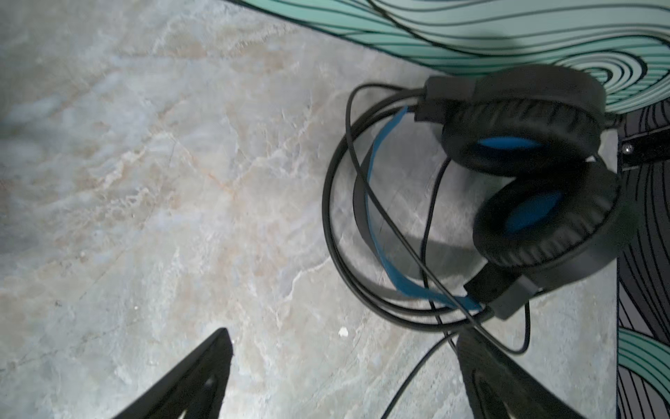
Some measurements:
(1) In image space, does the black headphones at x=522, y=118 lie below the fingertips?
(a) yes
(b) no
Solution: (b)
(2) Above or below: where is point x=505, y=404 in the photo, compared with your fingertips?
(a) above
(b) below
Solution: (b)
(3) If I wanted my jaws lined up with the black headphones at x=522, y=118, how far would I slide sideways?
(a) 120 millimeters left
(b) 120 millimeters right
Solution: (b)
